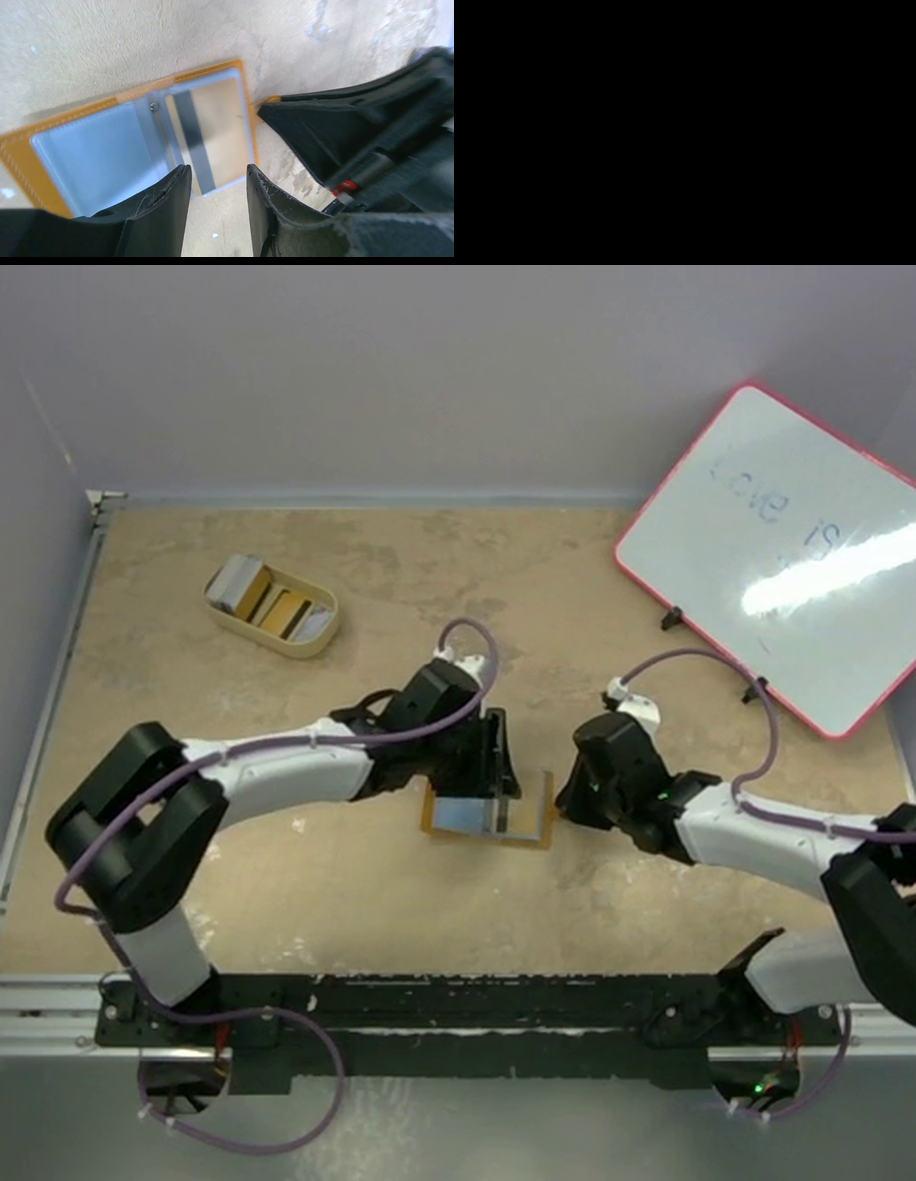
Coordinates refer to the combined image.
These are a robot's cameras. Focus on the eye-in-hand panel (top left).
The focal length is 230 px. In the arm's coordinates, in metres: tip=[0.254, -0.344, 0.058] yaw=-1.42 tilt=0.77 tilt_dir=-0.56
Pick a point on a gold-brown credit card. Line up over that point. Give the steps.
Gold-brown credit card: at (214, 129)
Spot straight below the gripper: (190, 148)
Error right in the image ≈ 0.022 m
Error up in the image ≈ 0.013 m
Image right, in the arm's axes = (cos(yaw), sin(yaw)) = (cos(-1.42), sin(-1.42)) = (0.150, -0.989)
Image up, in the arm's axes = (-sin(yaw), cos(yaw)) = (0.989, 0.150)
Move = error right × image right + error up × image up = 0.022 × (0.150, -0.989) + 0.013 × (0.989, 0.150) = (0.016, -0.020) m
New position = tip + move = (0.254, -0.344) + (0.016, -0.020) = (0.270, -0.364) m
Length of the move = √(0.016² + (-0.020)²) = 0.026 m
Already lined up (within 0.02 m)? 0.026 ≥ 0.02, so no
